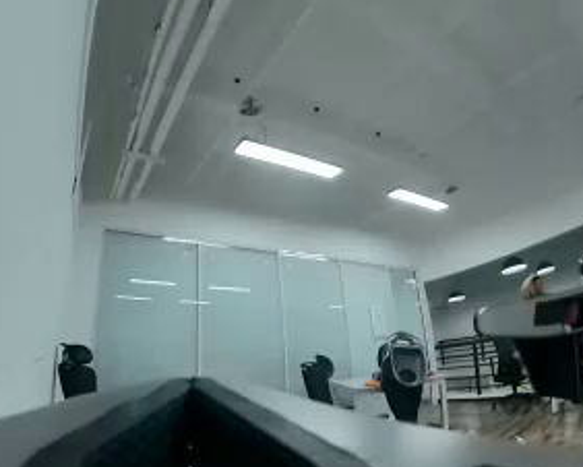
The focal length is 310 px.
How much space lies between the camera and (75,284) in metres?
2.363

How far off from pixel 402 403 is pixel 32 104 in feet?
10.441

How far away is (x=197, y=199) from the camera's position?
11.727 feet

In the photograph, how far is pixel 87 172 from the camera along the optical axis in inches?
110.90

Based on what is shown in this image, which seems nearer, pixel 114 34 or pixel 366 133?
pixel 114 34

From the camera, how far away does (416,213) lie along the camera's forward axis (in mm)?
6187

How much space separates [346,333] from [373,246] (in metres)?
1.633

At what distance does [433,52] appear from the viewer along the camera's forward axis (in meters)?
3.286

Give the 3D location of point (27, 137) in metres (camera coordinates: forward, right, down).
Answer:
(0.460, -0.514, -0.203)

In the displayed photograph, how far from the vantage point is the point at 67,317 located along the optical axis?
221.5cm

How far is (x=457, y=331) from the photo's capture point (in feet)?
19.182

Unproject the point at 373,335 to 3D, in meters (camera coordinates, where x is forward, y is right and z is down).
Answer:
(4.447, 1.179, 1.410)

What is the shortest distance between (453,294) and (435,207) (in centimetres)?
236.5

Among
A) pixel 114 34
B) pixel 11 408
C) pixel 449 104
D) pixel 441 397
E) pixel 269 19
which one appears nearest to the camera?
pixel 11 408

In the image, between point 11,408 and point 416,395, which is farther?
point 416,395

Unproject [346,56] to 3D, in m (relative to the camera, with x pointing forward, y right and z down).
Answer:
(3.080, 0.642, -1.787)

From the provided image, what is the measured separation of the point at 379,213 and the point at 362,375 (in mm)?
2732

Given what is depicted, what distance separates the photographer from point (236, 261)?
3.566 metres

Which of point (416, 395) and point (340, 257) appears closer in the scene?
point (416, 395)

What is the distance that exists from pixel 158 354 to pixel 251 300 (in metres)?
1.206

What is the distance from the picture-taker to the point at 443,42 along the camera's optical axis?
3.183 m

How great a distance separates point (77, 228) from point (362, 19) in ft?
11.342

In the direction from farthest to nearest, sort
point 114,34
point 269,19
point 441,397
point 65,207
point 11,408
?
point 441,397, point 269,19, point 114,34, point 65,207, point 11,408
